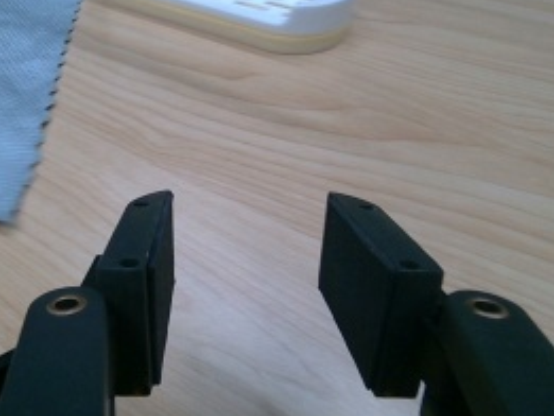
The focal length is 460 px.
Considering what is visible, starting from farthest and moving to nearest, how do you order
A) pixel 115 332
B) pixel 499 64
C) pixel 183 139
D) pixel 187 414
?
1. pixel 499 64
2. pixel 183 139
3. pixel 187 414
4. pixel 115 332

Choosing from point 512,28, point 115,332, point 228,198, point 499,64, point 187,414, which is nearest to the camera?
point 115,332

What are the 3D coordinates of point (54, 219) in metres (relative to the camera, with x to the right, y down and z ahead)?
(-0.084, 0.004, 0.164)

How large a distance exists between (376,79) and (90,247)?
16.4cm

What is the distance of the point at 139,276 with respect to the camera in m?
0.07

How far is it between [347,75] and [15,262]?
0.589ft

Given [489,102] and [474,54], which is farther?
[474,54]

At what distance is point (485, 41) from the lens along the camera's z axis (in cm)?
27.5

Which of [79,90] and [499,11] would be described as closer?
[79,90]

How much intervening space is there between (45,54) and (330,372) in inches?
8.70

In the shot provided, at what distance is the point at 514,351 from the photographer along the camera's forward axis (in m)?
0.07

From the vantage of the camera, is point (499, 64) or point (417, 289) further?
point (499, 64)

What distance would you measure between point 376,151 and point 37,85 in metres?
0.17

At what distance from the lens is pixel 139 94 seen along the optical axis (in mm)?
222

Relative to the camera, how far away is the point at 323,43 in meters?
0.25

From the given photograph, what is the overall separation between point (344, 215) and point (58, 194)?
126 millimetres

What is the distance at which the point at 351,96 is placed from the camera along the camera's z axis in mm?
230

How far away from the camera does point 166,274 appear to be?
3.64 inches

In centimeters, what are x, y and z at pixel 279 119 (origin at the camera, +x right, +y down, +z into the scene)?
(0.0, -4.0, 21.5)

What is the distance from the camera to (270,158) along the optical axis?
0.20m

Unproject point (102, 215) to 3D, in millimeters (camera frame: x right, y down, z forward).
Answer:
(-66, 3, 168)

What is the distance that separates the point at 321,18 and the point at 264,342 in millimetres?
173

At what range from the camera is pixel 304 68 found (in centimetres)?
24.5
